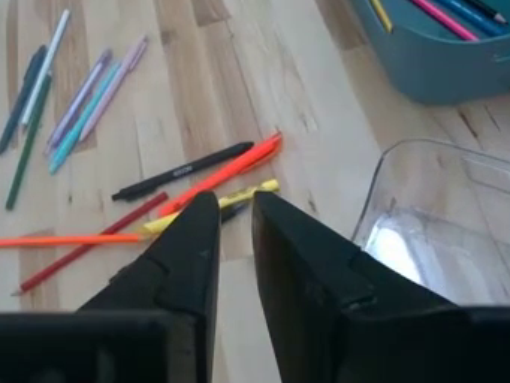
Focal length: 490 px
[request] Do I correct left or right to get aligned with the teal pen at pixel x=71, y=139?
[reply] left
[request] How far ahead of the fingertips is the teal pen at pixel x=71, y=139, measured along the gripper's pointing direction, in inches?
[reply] 14.8 in
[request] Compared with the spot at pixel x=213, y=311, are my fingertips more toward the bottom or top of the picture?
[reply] top
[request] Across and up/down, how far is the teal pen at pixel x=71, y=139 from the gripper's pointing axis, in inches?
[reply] left by 5.2 in; down by 5.4 in
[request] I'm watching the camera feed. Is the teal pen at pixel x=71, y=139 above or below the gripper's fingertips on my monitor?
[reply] above
